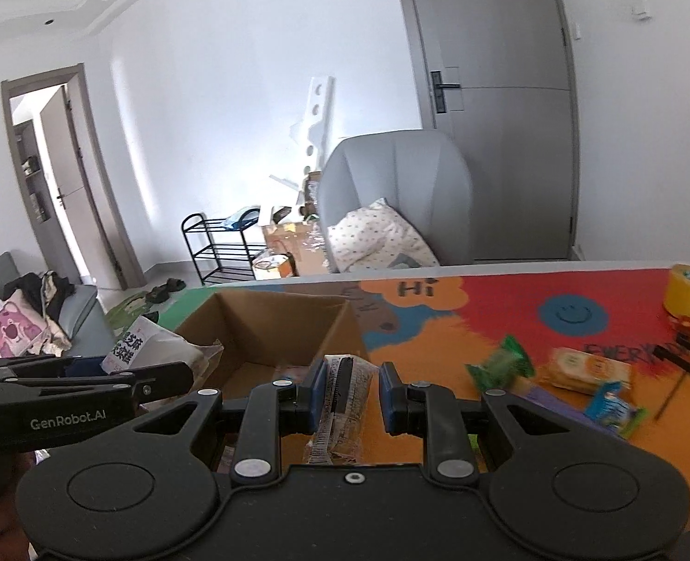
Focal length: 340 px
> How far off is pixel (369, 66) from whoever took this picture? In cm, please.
160cm.
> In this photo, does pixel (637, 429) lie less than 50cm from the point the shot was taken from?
Yes.
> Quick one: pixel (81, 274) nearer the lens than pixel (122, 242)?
No.
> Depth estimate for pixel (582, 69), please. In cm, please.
116cm.
